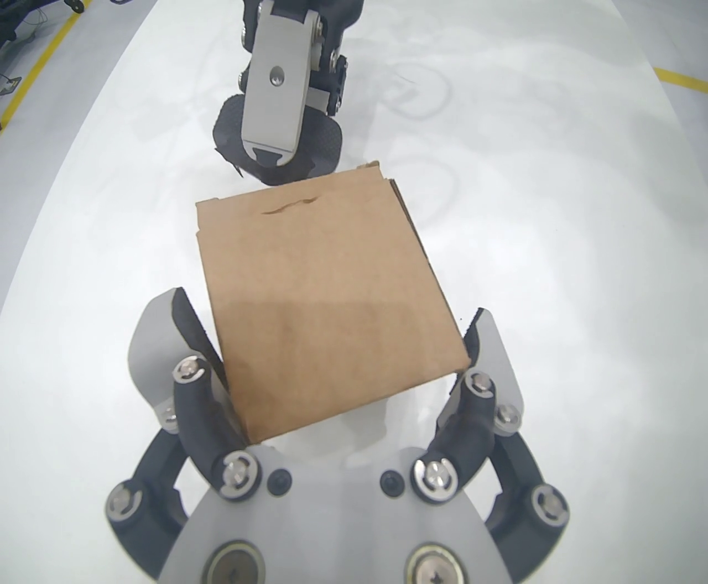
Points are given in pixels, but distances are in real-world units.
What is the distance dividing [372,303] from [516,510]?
0.217ft

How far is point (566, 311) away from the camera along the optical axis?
17.4 centimetres

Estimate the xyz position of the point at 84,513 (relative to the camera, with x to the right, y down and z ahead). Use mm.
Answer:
(-150, 128, 138)

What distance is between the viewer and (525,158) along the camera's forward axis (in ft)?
0.690

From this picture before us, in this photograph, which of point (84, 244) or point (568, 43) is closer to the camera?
point (84, 244)

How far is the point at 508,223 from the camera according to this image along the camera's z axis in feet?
0.634

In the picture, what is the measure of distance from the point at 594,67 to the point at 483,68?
13.4 centimetres

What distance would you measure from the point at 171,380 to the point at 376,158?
20.4 cm

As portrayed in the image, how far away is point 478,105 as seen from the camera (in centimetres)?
22.6

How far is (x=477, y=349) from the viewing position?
0.313 ft

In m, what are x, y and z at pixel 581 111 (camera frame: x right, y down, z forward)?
(0.228, -0.173, 0.227)

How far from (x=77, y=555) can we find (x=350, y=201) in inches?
9.77

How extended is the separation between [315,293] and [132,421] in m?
0.155

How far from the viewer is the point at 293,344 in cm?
8.5

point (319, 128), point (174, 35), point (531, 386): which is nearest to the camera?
point (319, 128)

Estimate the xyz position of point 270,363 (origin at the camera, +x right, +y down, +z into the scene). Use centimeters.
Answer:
(-2.1, 2.1, 8.3)

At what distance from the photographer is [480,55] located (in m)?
0.245

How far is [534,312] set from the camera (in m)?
0.174

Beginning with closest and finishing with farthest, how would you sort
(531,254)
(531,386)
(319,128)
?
(319,128) → (531,386) → (531,254)

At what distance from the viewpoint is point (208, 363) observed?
3.29 inches

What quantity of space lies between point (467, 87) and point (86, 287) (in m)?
0.355

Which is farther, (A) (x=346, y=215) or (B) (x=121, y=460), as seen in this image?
(B) (x=121, y=460)

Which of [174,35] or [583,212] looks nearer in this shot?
[583,212]
